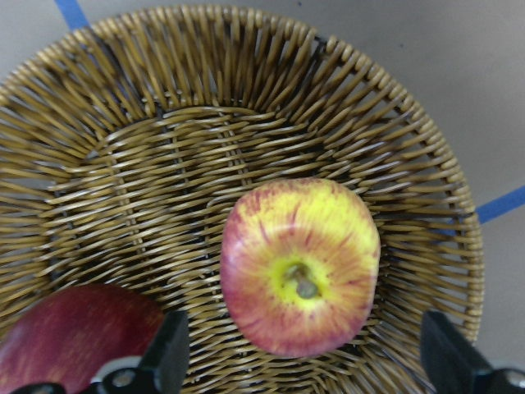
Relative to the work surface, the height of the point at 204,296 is 0 mm.
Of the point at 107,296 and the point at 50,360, the point at 50,360 is higher.
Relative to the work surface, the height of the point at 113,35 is 35 mm.
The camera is 212 mm above the work surface.
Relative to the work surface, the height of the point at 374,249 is 65 mm.
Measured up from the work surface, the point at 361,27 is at 0 mm.
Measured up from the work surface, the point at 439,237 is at 25 mm.
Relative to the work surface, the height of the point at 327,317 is 70 mm.
